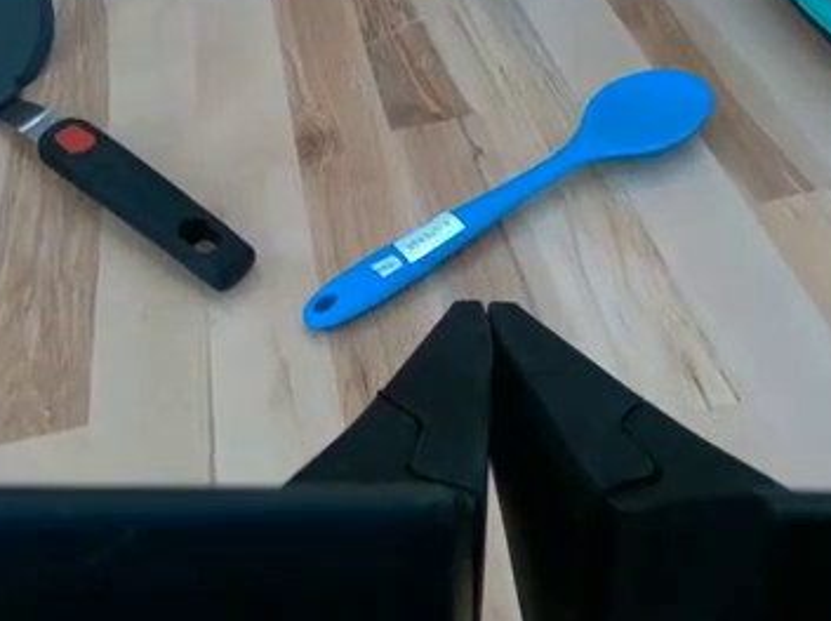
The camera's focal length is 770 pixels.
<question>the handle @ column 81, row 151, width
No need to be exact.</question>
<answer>0.02 metres</answer>
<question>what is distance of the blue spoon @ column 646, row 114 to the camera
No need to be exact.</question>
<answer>0.33 metres</answer>
